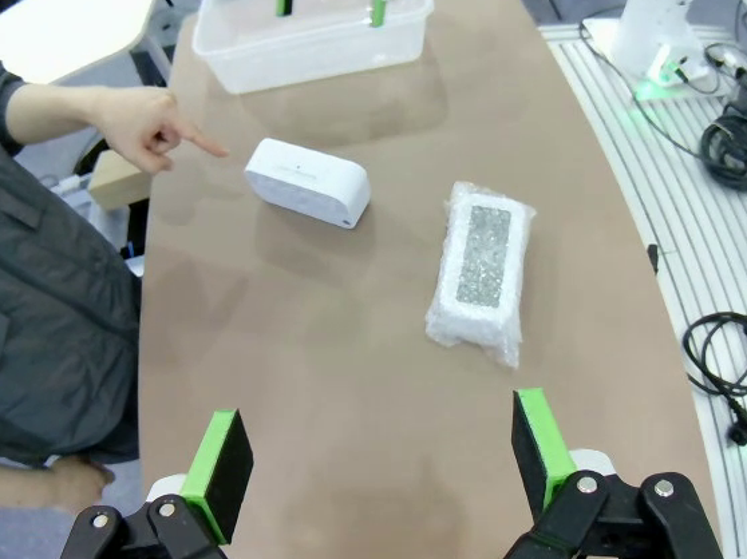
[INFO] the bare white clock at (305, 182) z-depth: 50.0 centimeters
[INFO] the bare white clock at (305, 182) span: 14.1 centimeters
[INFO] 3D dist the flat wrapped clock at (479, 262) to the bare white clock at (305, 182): 19.7 centimeters
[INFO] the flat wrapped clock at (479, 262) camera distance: 45.8 centimeters
